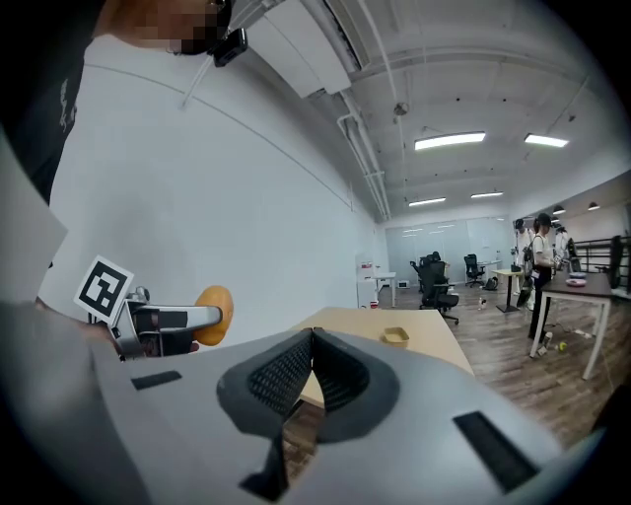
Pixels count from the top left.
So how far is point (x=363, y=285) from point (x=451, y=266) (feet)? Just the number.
12.8
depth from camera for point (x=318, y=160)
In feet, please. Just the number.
5.1
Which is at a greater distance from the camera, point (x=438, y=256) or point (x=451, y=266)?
point (x=451, y=266)
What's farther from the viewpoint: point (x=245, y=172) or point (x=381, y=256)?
point (x=381, y=256)
